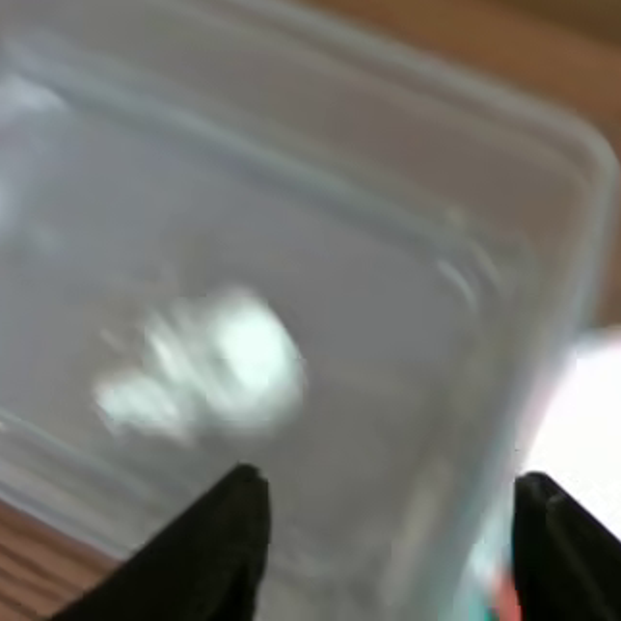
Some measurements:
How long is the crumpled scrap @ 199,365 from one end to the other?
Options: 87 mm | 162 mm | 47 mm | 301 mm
87 mm

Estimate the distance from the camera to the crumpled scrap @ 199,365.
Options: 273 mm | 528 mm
273 mm

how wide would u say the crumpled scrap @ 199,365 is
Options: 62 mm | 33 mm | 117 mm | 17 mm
62 mm

